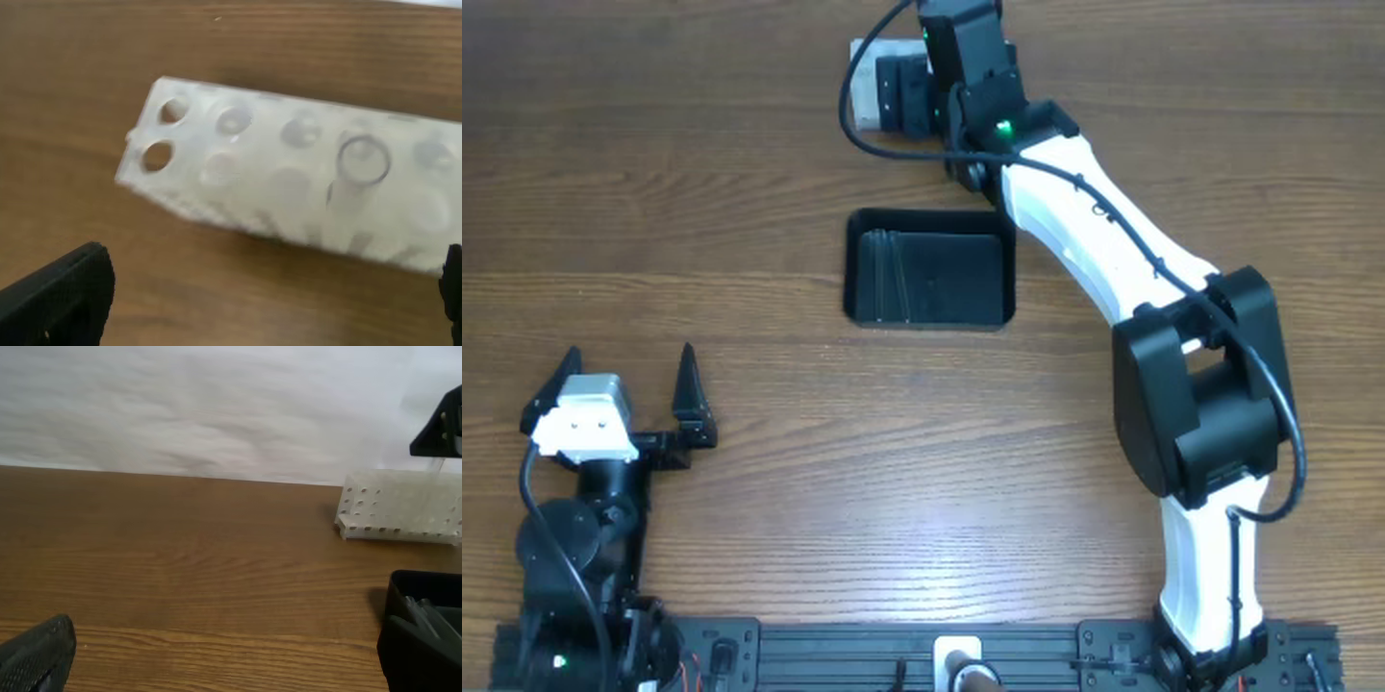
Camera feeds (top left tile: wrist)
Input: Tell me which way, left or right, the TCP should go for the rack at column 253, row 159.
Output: left
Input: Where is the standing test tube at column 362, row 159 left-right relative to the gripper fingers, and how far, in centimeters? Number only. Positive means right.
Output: 3.1
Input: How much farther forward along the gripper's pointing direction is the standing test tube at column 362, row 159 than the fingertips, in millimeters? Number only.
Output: 67
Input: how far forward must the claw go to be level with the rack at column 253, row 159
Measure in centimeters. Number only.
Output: 6.9
